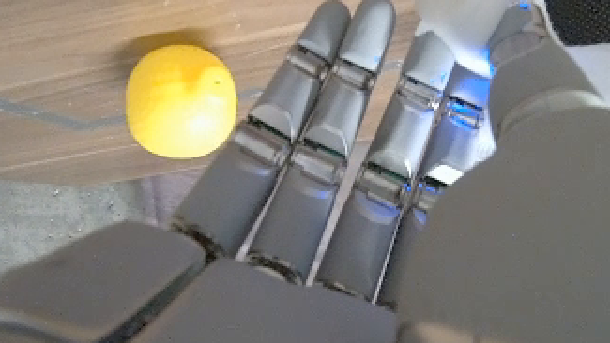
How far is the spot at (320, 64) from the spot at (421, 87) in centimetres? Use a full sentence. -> The Euclidean distance from the spot at (320, 64) to the spot at (421, 87) measures 3.0 cm.
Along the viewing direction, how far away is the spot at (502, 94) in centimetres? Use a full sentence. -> The estimated depth of the spot at (502, 94) from the camera is 8.7 cm.
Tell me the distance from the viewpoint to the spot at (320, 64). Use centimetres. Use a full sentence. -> The spot at (320, 64) lies at roughly 12.1 cm from the camera.
